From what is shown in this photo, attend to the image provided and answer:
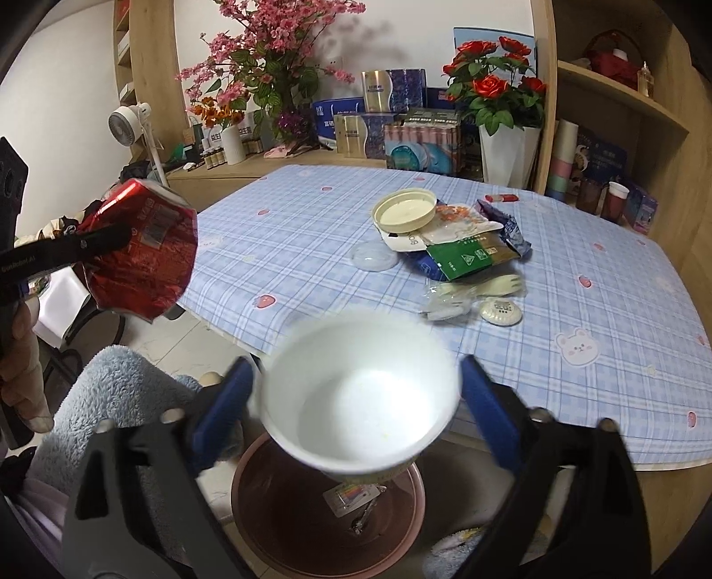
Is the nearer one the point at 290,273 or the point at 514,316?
the point at 514,316

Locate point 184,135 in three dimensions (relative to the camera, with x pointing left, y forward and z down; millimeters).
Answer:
(1291, 1530, -1124)

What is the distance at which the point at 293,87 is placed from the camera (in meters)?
1.00

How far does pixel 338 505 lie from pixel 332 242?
531mm

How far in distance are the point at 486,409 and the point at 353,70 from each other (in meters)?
1.24

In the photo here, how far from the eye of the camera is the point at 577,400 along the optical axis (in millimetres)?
189

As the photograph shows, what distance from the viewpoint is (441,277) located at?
0.31 metres

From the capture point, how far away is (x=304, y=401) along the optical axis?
0.12 m

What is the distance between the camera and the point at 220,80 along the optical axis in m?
0.80

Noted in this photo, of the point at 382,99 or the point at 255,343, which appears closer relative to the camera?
the point at 255,343

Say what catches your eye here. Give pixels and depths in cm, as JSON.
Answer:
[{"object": "small packet", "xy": [352, 495], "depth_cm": 46.0}, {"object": "white bowl", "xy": [361, 392], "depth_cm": 12.3}, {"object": "table", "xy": [312, 214], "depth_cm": 51.8}, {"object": "trash bin", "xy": [327, 503], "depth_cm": 44.5}]

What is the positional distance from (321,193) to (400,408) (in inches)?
22.04

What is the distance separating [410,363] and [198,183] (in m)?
1.52

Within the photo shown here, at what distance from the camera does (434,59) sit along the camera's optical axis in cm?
71.7

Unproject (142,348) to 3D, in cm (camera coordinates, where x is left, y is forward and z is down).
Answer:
(93.9, 91.1, 27.4)

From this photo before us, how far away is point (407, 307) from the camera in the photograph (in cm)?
31.2

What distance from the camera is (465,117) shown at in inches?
22.64

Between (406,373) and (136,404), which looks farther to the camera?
(136,404)
